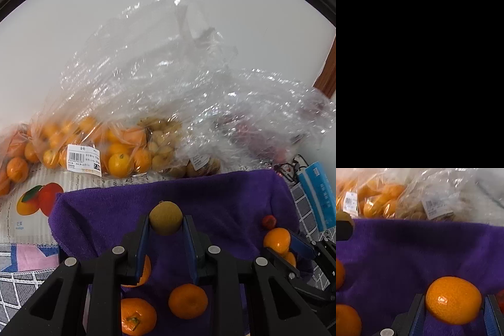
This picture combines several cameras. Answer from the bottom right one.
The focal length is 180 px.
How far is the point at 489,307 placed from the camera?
9.4 centimetres

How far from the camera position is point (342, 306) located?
164 millimetres

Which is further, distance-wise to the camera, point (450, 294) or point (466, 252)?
point (466, 252)

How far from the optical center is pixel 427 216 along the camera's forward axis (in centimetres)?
23.5

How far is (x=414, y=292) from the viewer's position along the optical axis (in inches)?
7.37

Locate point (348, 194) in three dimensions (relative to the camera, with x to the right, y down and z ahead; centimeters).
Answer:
(-13.3, -10.1, 29.8)

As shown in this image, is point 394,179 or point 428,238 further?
point 394,179

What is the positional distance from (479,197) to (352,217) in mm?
211

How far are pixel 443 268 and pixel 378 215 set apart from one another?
5.51 inches

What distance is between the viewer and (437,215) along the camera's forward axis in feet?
0.765

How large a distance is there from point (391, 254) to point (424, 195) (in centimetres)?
8.6

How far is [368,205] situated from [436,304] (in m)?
0.215

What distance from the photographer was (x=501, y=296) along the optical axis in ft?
0.487

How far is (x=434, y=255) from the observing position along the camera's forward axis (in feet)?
0.691

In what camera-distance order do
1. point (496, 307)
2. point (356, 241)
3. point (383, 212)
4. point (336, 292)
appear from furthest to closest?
point (383, 212) > point (356, 241) > point (336, 292) > point (496, 307)

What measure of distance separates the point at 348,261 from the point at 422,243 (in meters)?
0.106

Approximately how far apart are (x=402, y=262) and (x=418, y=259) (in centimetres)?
2.0

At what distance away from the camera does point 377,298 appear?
0.191 meters

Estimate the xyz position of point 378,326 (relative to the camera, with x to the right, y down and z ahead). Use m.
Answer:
(-0.045, 0.074, 0.170)

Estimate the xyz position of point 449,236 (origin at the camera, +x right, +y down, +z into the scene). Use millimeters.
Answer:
(33, -17, 202)

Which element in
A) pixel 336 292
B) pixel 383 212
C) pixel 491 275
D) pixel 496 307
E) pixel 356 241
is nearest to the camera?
pixel 496 307

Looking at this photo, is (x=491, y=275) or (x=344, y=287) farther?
(x=344, y=287)

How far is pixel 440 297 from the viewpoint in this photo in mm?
106
